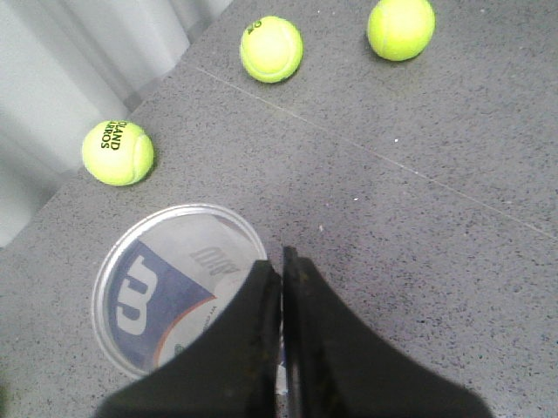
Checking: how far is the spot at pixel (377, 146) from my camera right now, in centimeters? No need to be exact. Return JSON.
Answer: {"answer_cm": 43}
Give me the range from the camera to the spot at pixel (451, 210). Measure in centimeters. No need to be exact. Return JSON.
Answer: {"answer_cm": 39}
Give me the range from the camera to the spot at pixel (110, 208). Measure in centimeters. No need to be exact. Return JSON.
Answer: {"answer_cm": 46}
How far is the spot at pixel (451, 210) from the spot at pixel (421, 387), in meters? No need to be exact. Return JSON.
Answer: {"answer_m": 0.35}
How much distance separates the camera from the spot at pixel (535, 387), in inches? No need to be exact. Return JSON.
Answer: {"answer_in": 12}
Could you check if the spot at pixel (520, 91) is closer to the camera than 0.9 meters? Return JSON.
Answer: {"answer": true}
